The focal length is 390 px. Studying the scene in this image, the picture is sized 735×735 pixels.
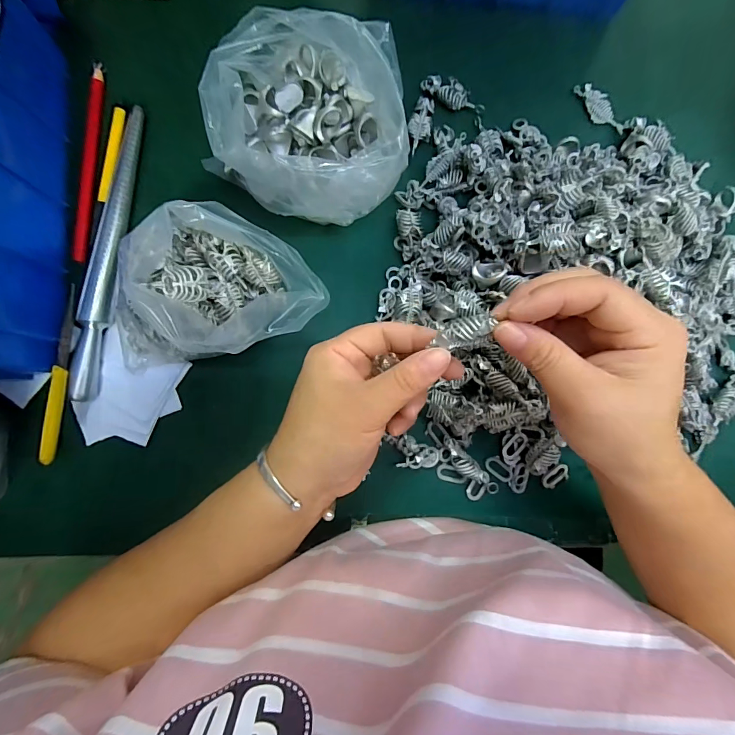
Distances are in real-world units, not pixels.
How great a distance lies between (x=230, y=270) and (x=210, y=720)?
0.230 metres

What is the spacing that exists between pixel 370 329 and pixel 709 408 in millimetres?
303

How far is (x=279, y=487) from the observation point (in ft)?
0.691

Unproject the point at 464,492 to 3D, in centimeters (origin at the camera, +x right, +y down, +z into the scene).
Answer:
(8.0, 10.1, 31.9)

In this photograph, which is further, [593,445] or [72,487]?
[72,487]

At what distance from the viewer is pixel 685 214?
28.1 cm

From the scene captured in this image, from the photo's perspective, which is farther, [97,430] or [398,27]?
[398,27]

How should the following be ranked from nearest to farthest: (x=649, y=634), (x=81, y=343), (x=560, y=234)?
1. (x=649, y=634)
2. (x=560, y=234)
3. (x=81, y=343)

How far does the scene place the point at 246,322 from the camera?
26.9 centimetres

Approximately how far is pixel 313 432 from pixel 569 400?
127 mm

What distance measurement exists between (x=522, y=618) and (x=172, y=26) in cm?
50.1

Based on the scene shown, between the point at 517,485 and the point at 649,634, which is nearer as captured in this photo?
the point at 649,634

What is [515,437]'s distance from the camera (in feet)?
1.052

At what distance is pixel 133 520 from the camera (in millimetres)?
335

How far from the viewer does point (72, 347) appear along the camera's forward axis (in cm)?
30.4

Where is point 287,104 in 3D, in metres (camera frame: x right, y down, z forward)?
(-0.060, -0.198, 0.293)

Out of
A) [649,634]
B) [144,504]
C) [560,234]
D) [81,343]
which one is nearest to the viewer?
[649,634]

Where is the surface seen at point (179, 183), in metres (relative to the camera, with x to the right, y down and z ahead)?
(-0.158, -0.156, 0.334)

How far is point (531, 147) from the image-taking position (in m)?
0.331

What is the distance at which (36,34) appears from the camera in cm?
29.5

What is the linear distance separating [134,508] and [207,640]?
0.631ft

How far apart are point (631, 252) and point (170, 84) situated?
15.87 inches

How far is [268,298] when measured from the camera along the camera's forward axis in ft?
0.904
